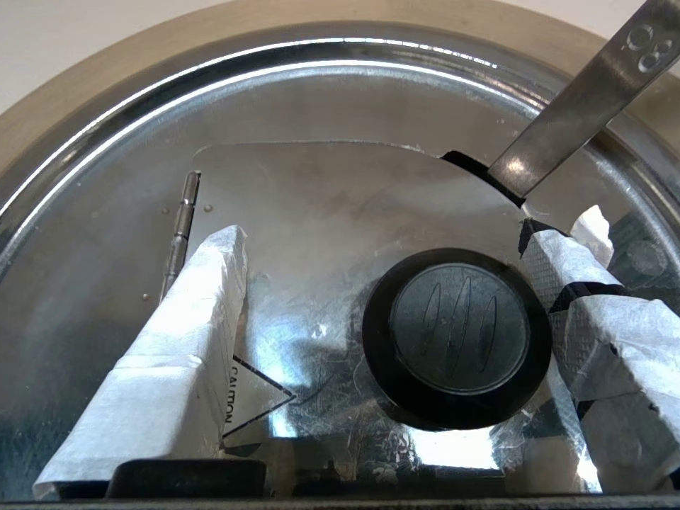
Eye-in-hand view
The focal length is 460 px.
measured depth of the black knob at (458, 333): 4 in
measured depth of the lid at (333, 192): 4 in
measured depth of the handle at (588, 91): 5 in
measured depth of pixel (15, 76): 7 in
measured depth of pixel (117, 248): 4 in
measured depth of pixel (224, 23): 7 in
